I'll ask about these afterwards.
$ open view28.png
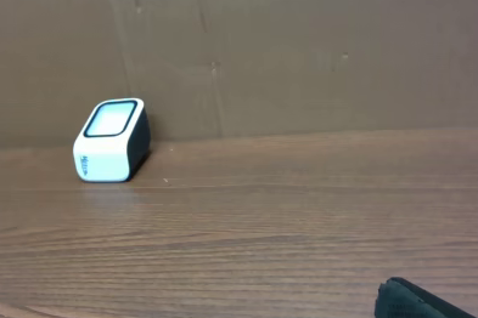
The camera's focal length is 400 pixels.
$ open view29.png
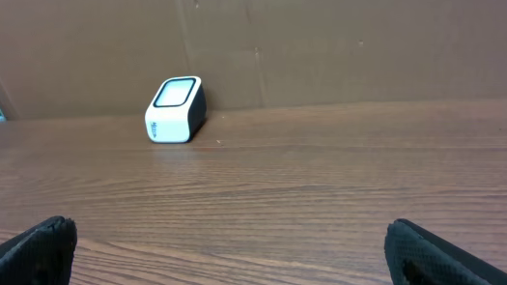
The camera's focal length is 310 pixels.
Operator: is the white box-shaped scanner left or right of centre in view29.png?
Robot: Left.
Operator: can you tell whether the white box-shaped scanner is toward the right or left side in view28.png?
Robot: Left.
